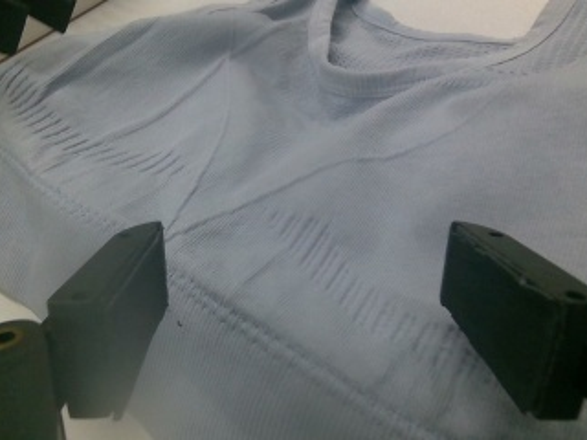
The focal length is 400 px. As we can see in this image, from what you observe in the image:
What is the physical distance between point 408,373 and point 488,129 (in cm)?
9.7

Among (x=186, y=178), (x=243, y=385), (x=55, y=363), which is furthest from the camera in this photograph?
(x=186, y=178)

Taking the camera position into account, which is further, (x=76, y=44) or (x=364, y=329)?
(x=76, y=44)

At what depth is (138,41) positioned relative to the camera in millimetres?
206

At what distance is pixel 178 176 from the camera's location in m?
0.161

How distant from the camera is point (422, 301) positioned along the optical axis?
0.376 feet

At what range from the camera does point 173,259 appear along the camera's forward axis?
13.1 cm

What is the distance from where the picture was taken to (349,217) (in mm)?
149

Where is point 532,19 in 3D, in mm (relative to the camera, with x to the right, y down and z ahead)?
(148, -125, 255)

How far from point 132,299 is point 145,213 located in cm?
7.7

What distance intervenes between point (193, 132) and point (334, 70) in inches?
3.47

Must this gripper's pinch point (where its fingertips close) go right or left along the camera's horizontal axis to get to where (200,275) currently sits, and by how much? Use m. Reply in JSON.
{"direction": "left", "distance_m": 0.032}

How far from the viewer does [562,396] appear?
0.221 feet

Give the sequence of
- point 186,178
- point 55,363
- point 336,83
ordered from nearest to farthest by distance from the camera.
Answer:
point 55,363 → point 186,178 → point 336,83

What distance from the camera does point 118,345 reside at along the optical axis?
0.223 feet

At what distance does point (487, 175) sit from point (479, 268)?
0.071 meters

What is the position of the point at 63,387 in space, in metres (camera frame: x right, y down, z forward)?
(-0.039, 0.028, 0.064)

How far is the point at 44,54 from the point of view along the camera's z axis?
0.196m

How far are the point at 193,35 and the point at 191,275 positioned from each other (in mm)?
148

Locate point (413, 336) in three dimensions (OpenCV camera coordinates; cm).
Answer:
(3.1, 3.0, 10.6)

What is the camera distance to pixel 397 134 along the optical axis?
0.176 m

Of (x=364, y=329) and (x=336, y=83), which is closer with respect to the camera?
(x=364, y=329)

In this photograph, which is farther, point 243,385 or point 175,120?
point 175,120

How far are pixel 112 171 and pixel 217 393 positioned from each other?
0.328 ft

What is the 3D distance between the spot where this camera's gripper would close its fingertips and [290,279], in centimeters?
2.0

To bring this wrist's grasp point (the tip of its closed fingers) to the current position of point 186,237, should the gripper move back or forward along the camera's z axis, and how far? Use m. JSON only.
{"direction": "forward", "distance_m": 0.024}

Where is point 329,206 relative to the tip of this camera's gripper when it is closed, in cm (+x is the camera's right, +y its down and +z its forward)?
(1.1, -1.2, 3.9)
